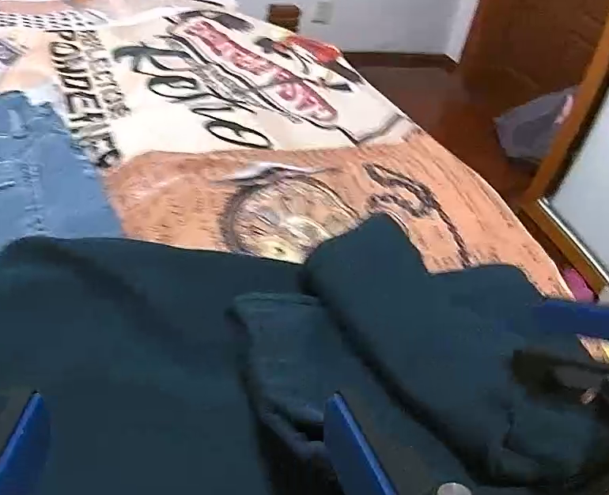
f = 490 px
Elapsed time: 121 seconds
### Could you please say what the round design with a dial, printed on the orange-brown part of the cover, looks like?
It looks like a pocket watch with a chain.

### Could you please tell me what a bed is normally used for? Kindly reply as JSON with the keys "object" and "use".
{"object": "bed", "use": "sleeping or resting on"}

### Along the viewing direction, how far away is the point at column 110, row 85?
51.3 cm.

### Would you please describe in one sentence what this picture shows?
A dark garment and some blue denim lie on a bedspread printed with lettering and a clock-like design, with parts of a gripper at the edges and a reddish-brown floor beyond.

### Identify the one closer to the camera: the patterned bedspread seen at column 263, row 142 or the point at column 256, row 353.
The point at column 256, row 353.

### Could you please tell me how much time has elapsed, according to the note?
The elapsed time is 121 seconds.

